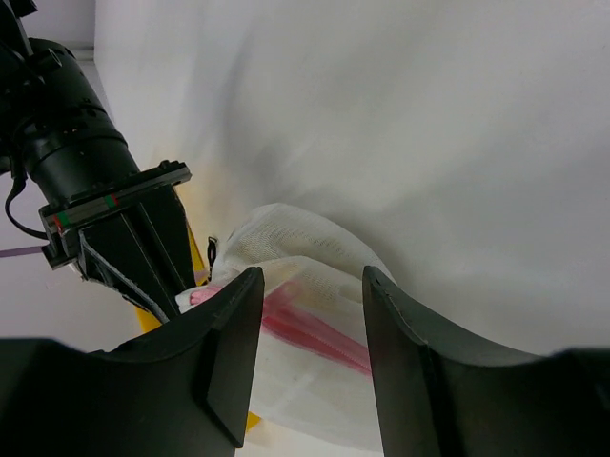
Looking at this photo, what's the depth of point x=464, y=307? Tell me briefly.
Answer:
18.7 cm, roughly.
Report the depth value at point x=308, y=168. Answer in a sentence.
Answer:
I'd say 26.2 cm.
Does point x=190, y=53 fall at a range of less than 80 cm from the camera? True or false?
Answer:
true
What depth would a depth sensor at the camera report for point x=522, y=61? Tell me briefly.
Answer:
Somewhere near 14.0 cm.
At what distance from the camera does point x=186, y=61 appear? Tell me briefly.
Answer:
Around 37.9 cm.
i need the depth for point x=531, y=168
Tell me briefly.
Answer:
Approximately 14.7 cm.
